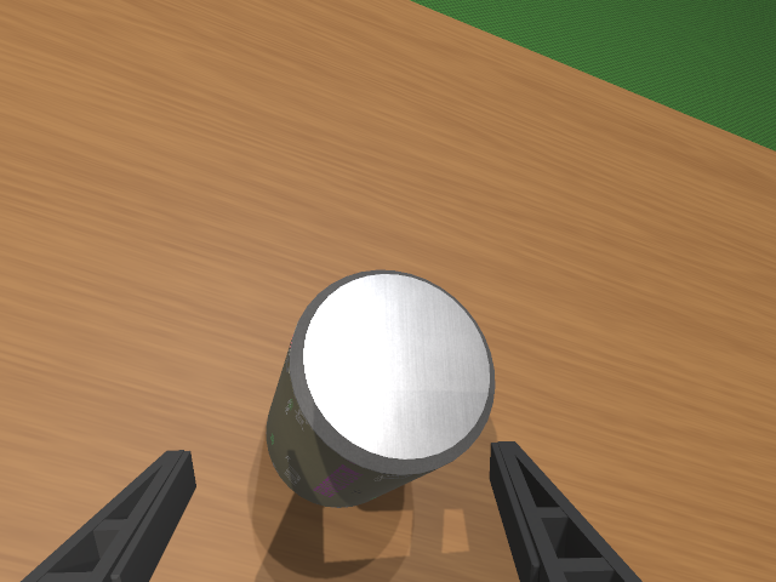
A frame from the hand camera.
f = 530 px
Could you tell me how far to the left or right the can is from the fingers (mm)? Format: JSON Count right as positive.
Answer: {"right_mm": 7}
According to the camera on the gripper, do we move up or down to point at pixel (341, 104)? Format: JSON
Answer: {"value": "up"}
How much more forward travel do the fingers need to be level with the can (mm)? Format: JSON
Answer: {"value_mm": 62}
